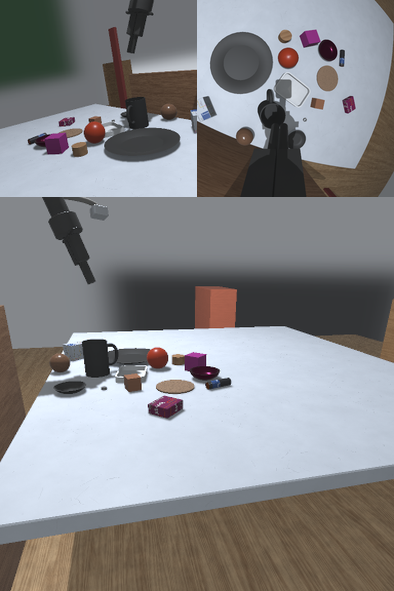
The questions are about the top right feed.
1. Please report the distance between the lens and point (296, 73). Measure in cm.
44.4
2. Which of the nut at (305, 120) and point (374, 73) is at the greater distance from the camera?
point (374, 73)
3. Out of the plate at (241, 63) and the bowl at (296, 139), which one is the farther away?
bowl
4. How far away does point (272, 77) sit from the point where this was shot? Measure in cm.
41.5
